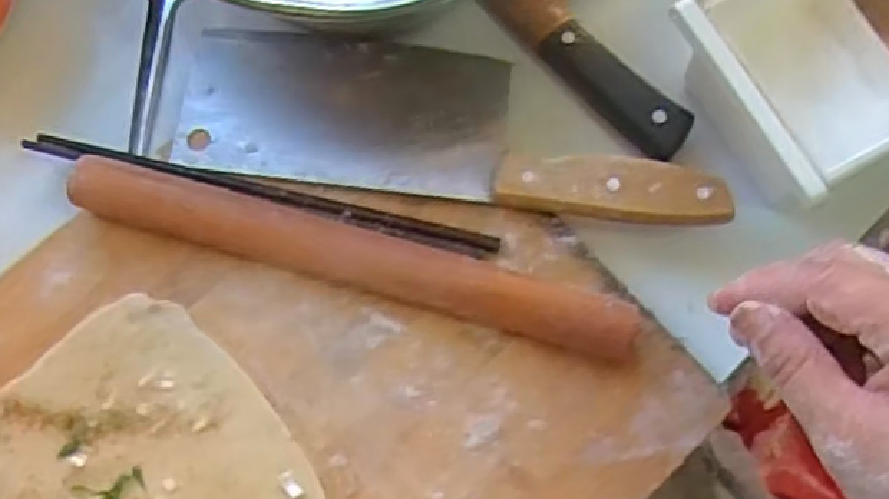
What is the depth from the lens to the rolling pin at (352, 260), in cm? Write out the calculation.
Edges: (70, 176), (637, 338)
Actual size across the view ≈ 28.9 cm
Apparent size = √((637 - 70)² + (338 - 176)²) = 590 px
Focal length ≈ 900 px
Depth = focal length · actual size / apparent size = 900 · 28.9 / 590 = 44.1 cm
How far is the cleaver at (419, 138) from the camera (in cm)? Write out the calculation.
Edges: (176, 127), (731, 194)
Actual size across the view ≈ 28.9 cm
Apparent size = √((731 - 176)² + (194 - 127)²) = 559 px
Depth = focal length · actual size / apparent size = 900 · 28.9 / 559 = 46.5 cm
